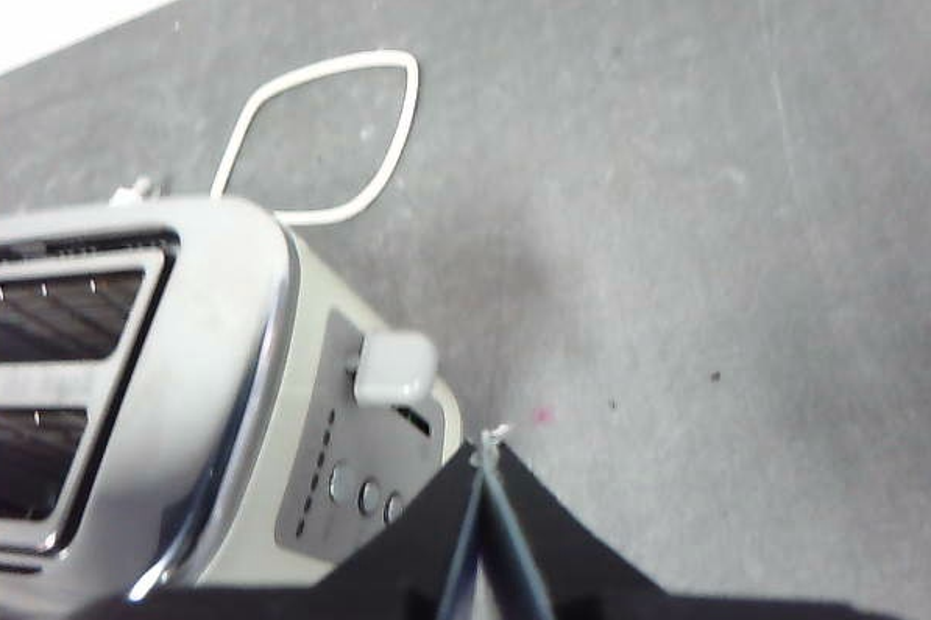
I need to line up with the button at pixel 370,493. How far sideways? I need it in m. left 0.047 meters
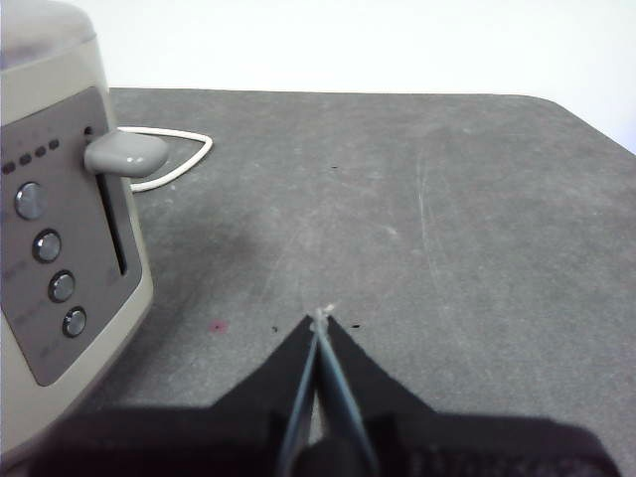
I need to line up with the button at pixel 32,196. How far sideways? I need it in m. left 0.111 meters
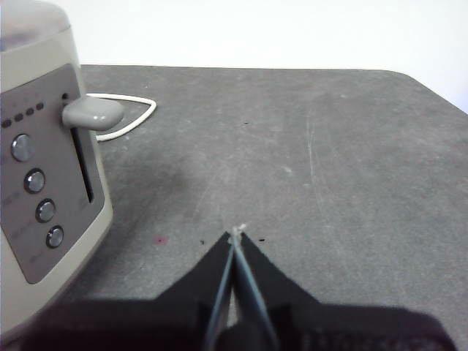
I need to line up with the button at pixel 22,145. How far sideways? I need it in m. left 0.111 meters
